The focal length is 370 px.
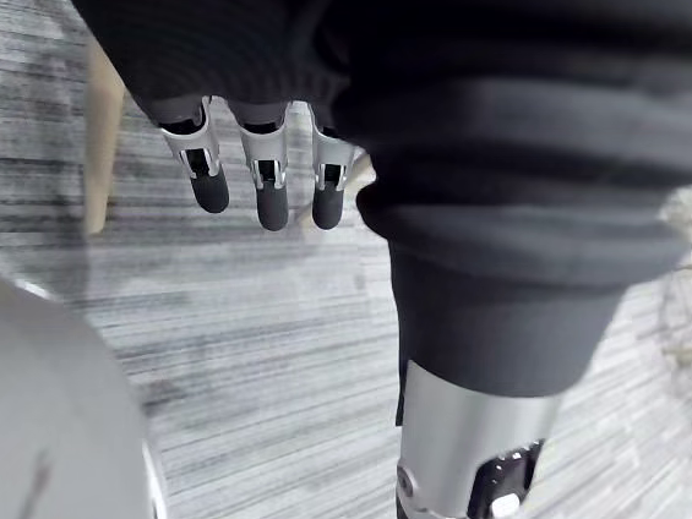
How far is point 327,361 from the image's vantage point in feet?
2.174

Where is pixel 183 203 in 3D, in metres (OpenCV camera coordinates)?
(-0.264, -0.089, 0.601)

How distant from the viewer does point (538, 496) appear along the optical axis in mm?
878

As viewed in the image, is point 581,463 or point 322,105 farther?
point 581,463

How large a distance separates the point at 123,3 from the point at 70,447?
13.2cm

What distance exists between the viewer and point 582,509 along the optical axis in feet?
3.149

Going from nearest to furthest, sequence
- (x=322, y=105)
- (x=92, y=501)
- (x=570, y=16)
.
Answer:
1. (x=570, y=16)
2. (x=322, y=105)
3. (x=92, y=501)

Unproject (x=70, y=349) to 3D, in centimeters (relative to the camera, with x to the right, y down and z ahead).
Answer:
(-10.5, 3.5, 14.0)

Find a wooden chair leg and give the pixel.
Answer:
[97,152]

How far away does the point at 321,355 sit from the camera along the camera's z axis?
0.658m

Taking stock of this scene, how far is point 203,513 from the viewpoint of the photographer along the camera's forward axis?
0.510 meters

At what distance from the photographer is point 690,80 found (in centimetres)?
5.1

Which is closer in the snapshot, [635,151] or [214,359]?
[635,151]

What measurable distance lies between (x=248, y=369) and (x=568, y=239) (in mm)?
591

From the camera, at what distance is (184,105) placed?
9.9cm

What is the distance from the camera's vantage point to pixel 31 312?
0.138 m

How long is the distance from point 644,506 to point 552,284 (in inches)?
63.51

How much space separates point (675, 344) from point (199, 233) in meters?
1.925
